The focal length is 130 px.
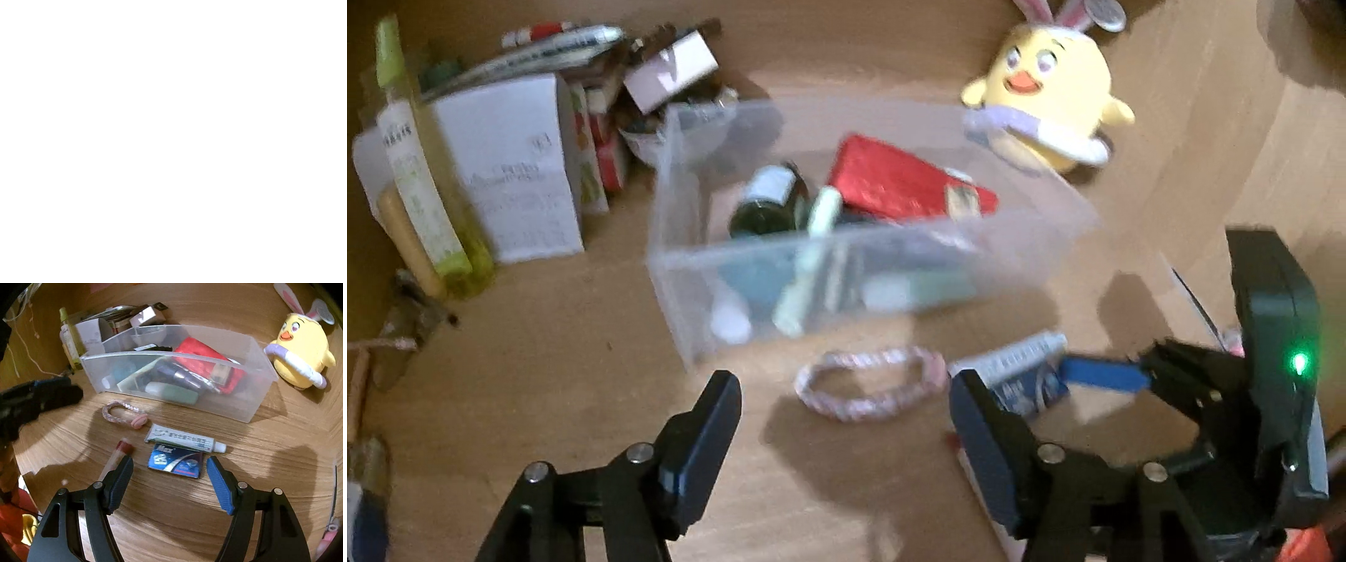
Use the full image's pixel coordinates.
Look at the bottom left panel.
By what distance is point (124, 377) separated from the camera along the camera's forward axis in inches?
6.35

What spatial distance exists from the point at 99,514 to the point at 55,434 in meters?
0.20

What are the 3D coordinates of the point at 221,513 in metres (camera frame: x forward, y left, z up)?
(0.091, -0.046, -0.077)

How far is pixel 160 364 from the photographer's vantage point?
0.417 feet

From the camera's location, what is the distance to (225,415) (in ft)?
0.50

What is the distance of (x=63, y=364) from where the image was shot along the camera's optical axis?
1.092ft

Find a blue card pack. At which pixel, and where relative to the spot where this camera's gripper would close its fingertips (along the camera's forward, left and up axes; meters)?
(176, 462), offset (-0.011, -0.005, 0.003)

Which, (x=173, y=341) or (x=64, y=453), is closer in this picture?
(x=64, y=453)

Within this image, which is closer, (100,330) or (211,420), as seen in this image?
(211,420)

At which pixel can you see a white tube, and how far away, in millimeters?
(184, 440), 126 millimeters

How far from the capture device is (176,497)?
10.6 centimetres

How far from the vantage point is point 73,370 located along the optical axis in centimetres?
31.0

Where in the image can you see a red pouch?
(199, 353)

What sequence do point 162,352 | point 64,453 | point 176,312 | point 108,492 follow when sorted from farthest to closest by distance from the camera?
point 176,312 → point 64,453 → point 162,352 → point 108,492

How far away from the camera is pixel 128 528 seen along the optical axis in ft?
0.29

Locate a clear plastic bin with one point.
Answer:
(253,403)

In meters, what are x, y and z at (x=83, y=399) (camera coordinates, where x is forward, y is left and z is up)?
(0.209, 0.161, 0.049)

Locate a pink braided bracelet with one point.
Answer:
[120, 414]

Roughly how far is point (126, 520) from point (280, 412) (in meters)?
0.24

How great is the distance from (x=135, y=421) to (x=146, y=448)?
3.4cm

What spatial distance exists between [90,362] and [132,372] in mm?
73

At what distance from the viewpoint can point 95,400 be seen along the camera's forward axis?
7.96 inches

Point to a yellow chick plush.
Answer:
(300,351)
